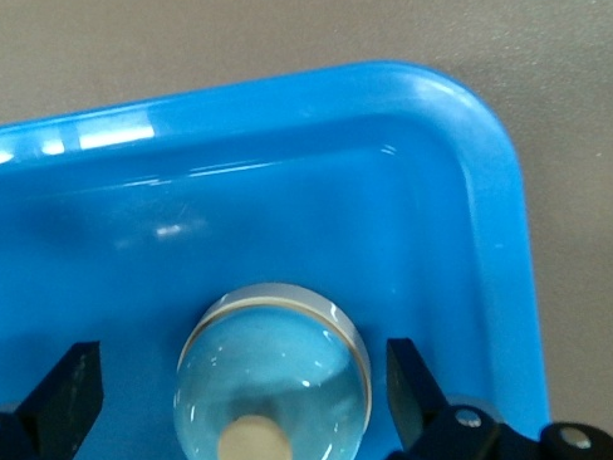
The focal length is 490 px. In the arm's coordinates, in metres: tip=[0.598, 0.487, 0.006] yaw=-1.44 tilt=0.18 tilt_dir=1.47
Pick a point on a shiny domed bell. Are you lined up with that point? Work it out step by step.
Shiny domed bell: pixel (269, 382)
Spot straight below the gripper: (243, 348)
Offset right in the image ≈ 0.014 m
Offset up in the image ≈ 0.003 m
Image right, in the arm's axes = (cos(yaw), sin(yaw)) = (cos(-1.44), sin(-1.44)) = (0.130, -0.991)
Image up, in the arm's axes = (-sin(yaw), cos(yaw)) = (0.991, 0.130)
Move = offset right × image right + offset up × image up = 0.014 × (0.130, -0.991) + 0.003 × (0.991, 0.130) = (0.005, -0.013) m
New position = tip + move = (0.598, 0.487) + (0.005, -0.013) = (0.603, 0.474) m
Length of the move = √(0.005² + (-0.013)²) = 0.014 m
Lined up (within 0.02 m)? 0.014 < 0.02, so yes
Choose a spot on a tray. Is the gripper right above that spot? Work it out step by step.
Tray: pixel (474, 157)
Spot straight below the gripper: (243, 348)
Offset right in the image ≈ 0.068 m
Offset up in the image ≈ 0.065 m
Image right, in the arm's axes = (cos(yaw), sin(yaw)) = (cos(-1.44), sin(-1.44)) = (0.130, -0.991)
Image up, in the arm's axes = (-sin(yaw), cos(yaw)) = (0.991, 0.130)
Move = offset right × image right + offset up × image up = 0.068 × (0.130, -0.991) + 0.065 × (0.991, 0.130) = (0.073, -0.059) m
New position = tip + move = (0.598, 0.487) + (0.073, -0.059) = (0.671, 0.428) m
Length of the move = √(0.073² + (-0.059)²) = 0.094 m
Lined up (within 0.02 m)? 0.094 ≥ 0.02, so no
